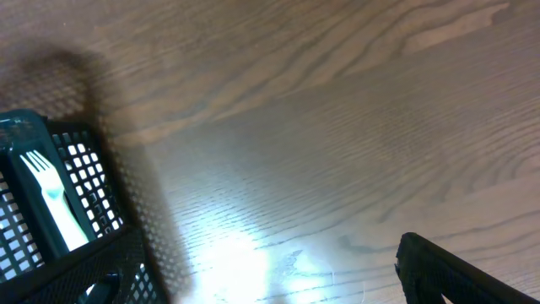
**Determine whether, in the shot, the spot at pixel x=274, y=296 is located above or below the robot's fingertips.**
Below

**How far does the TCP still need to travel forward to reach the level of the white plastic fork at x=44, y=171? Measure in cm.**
18.4 cm

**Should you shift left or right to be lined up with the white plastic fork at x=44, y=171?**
Left

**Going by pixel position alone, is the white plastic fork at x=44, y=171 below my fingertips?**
No

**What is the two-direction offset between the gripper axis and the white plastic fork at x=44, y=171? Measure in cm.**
24.3 cm left / 7.1 cm down

